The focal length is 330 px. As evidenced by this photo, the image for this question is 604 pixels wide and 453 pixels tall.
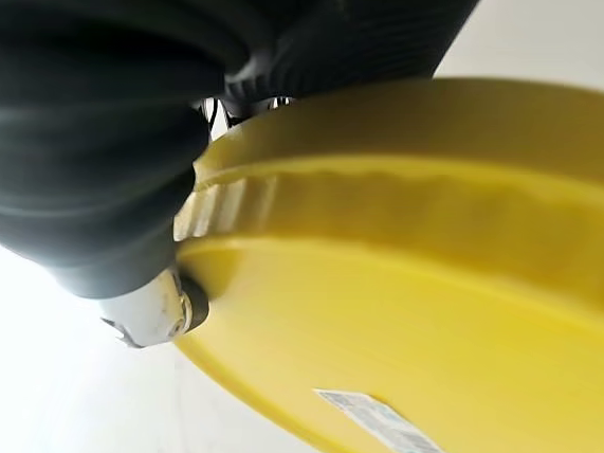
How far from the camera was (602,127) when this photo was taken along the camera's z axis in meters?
0.054

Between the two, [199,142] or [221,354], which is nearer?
[199,142]

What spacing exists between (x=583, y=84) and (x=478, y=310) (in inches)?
7.56

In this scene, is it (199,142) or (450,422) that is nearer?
(199,142)

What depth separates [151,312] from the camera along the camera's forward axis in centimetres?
8.6

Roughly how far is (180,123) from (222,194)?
0.025 metres

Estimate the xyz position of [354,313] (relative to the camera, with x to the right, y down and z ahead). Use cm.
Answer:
(1.5, 2.5, 9.6)

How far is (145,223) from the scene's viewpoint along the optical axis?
6.4 cm

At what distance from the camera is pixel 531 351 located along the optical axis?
0.259 feet

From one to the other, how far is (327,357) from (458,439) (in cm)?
6.5

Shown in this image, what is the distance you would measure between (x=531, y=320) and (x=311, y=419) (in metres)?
0.153

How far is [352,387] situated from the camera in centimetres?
13.4

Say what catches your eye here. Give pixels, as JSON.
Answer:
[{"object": "plate", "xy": [432, 341]}]

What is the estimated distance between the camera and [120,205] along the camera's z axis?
0.190 feet

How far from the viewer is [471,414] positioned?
11.5 cm

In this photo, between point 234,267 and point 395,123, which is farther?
point 234,267

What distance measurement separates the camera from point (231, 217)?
7.8 cm

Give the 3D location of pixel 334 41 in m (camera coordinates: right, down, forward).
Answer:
(0.006, -0.034, 0.064)
